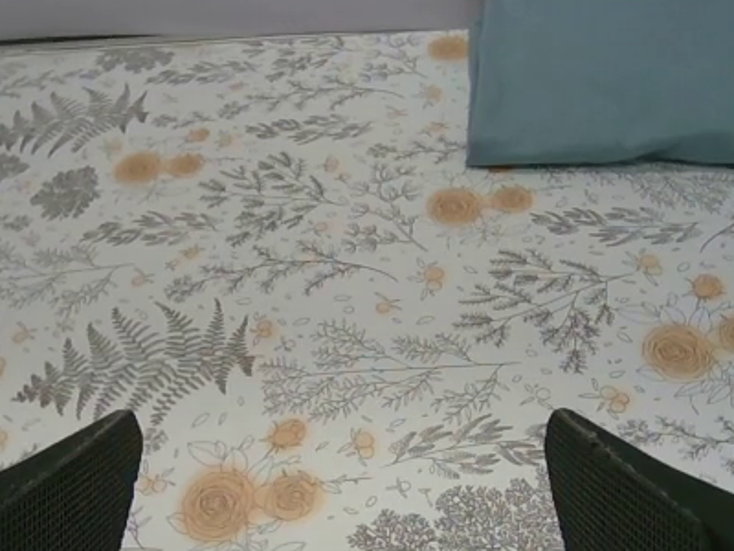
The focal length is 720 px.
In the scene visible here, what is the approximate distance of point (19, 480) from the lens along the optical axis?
3.91 inches

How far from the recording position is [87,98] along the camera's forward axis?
66.9cm

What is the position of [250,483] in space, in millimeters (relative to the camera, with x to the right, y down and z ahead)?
(-65, 117, 394)

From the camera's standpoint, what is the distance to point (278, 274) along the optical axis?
19.57 inches

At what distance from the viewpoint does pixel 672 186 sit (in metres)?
0.51

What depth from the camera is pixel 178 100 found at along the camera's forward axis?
0.65 meters

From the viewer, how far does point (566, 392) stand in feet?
1.35

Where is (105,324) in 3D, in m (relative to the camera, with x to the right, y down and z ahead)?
(-0.178, 0.033, 0.483)

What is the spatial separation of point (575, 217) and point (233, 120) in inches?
11.67

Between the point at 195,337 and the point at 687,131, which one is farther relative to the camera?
the point at 687,131

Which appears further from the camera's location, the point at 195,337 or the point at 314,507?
the point at 195,337

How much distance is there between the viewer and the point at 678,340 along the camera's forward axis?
0.43 meters

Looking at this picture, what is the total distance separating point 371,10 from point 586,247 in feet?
1.16

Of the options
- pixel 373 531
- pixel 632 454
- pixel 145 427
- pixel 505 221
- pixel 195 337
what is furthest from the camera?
pixel 505 221

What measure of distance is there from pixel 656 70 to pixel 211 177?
34.7 centimetres

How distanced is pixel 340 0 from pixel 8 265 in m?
0.39

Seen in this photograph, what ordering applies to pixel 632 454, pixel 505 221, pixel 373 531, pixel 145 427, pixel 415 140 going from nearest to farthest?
pixel 632 454 < pixel 373 531 < pixel 145 427 < pixel 505 221 < pixel 415 140

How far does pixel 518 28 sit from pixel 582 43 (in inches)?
2.19

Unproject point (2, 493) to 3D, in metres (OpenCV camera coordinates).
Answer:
(-0.050, 0.030, 0.094)

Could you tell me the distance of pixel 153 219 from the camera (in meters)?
0.55

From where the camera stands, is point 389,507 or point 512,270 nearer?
point 389,507

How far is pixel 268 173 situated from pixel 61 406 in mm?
236

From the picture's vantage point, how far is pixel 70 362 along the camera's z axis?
0.46 meters
